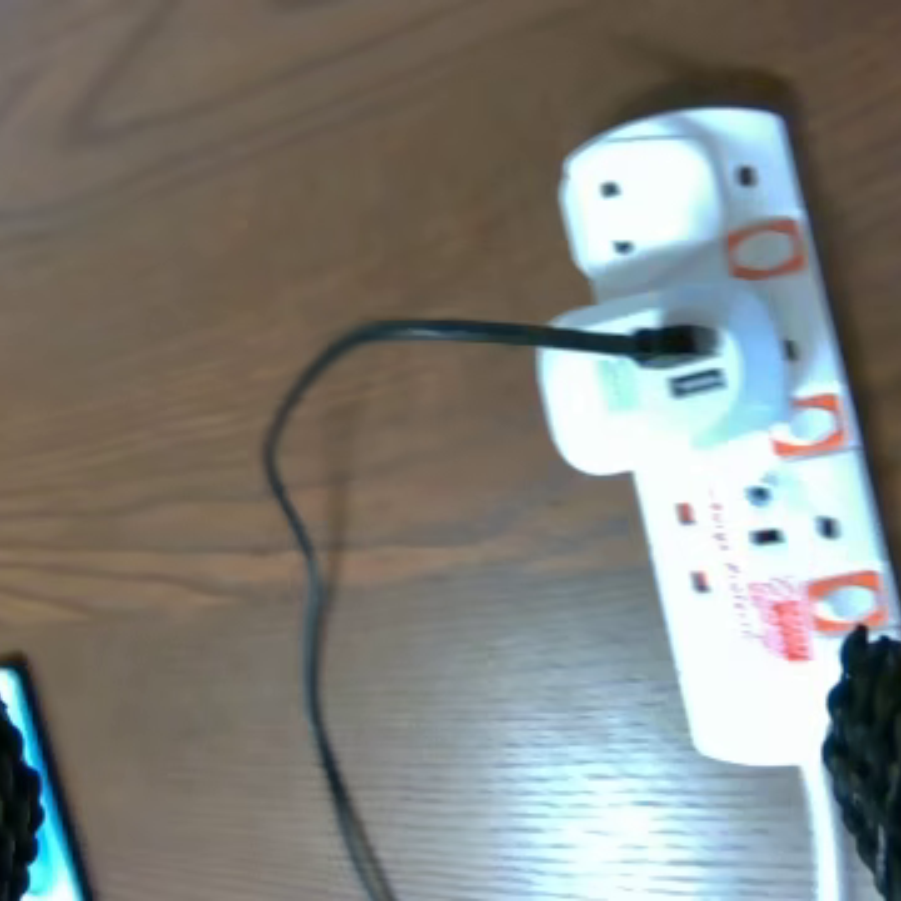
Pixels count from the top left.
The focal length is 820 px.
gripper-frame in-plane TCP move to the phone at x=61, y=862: 7.4 inches left; 12.7 inches down
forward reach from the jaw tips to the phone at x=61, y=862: 9.3 inches
